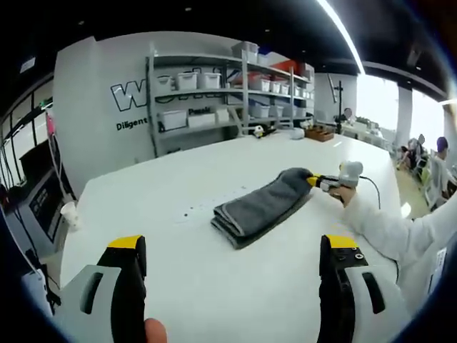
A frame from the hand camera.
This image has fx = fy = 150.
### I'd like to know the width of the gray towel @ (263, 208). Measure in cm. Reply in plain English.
The physical width of the gray towel @ (263, 208) comes out to 11.4 cm.

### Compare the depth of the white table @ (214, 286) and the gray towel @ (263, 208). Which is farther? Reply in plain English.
Of the white table @ (214, 286) and the gray towel @ (263, 208), the more remote from the camera is the gray towel.

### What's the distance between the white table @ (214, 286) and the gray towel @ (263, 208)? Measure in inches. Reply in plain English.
The segment joining the white table @ (214, 286) and the gray towel @ (263, 208) has a length of 8.6 in.

